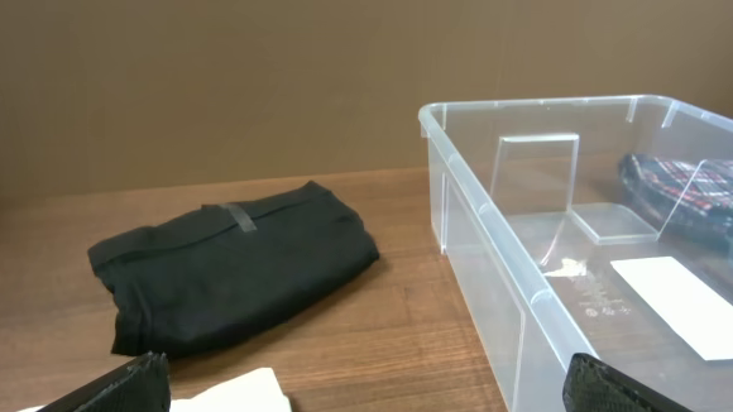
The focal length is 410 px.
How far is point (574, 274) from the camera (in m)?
0.393
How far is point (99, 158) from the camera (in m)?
0.569
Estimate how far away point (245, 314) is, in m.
0.321
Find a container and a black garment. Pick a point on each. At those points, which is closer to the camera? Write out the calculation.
Container: at (575, 178), depth ≈ 48.6 cm
Black garment: at (210, 278), depth ≈ 34.5 cm
Depths: 34.5 < 48.6
Answer: black garment
